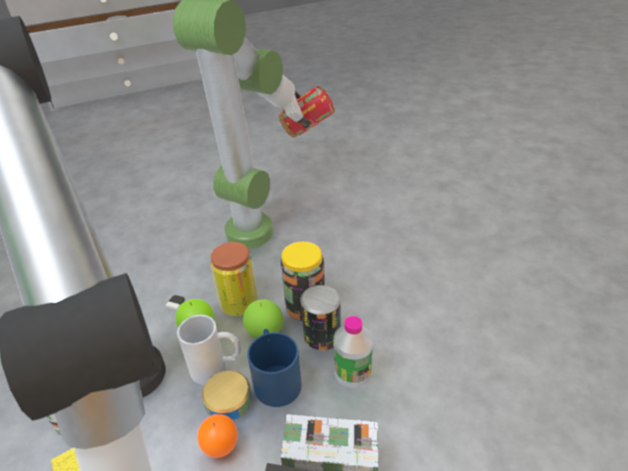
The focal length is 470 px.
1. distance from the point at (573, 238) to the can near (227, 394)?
Around 0.876 m, point to point.
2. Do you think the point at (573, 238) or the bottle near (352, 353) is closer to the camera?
The bottle near (352, 353), it seems.
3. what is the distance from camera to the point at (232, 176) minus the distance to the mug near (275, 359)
About 0.199 m.
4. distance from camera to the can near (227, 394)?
Close to 0.789 m.
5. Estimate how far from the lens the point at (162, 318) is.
Roughly 0.983 m from the viewpoint.
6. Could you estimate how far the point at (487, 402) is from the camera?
About 0.808 m.
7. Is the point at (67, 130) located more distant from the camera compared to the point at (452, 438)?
Yes
